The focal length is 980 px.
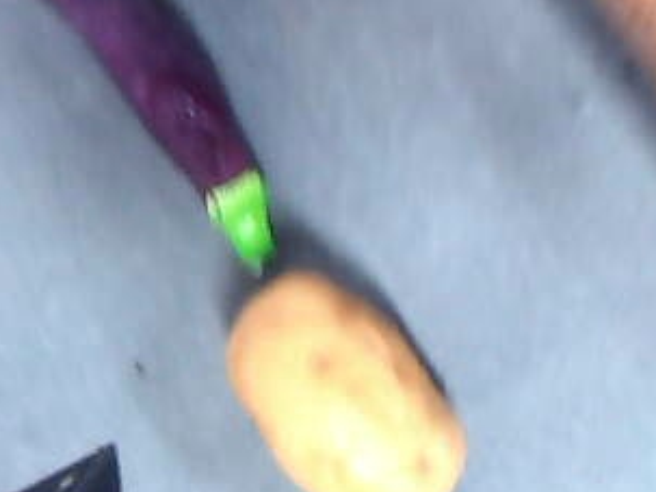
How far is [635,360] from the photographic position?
14.34 inches

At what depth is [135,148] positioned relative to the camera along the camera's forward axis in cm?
38.8

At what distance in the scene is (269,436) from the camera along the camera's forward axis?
32.6 cm

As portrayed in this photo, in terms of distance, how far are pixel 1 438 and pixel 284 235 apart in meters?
0.126

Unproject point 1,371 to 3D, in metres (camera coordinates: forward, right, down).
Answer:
(0.378, -0.118, 0.046)

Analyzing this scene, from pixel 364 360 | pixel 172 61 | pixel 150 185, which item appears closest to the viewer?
pixel 364 360

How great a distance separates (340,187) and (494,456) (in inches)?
4.64

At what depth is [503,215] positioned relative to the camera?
37.4 cm

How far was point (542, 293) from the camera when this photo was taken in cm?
37.0

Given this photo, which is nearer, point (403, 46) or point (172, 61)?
point (172, 61)

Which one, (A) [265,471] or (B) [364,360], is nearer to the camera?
(B) [364,360]

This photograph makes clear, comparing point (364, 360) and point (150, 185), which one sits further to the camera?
point (150, 185)

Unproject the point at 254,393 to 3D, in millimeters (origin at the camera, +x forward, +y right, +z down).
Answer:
(325, -24, 48)

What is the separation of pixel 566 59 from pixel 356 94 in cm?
8.4

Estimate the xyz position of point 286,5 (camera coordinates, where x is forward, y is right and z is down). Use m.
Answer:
(0.391, -0.015, -0.094)

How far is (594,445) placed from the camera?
36.1 cm

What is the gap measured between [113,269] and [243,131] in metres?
0.071

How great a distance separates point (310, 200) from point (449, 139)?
0.058 m

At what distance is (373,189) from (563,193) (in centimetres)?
7.4

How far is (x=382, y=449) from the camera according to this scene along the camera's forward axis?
0.314 metres

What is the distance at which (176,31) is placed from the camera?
1.192ft

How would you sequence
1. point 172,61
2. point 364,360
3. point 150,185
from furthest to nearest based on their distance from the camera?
point 150,185 > point 172,61 > point 364,360

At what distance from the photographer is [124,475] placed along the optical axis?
36.9 cm
